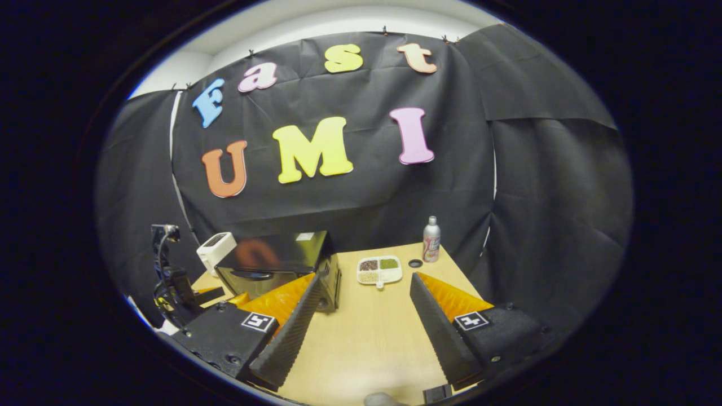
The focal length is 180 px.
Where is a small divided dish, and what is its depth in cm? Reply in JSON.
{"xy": [379, 268], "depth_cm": 62.3}
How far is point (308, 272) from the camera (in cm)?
36.8
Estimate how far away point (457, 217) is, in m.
0.809
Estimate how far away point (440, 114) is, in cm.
68.5
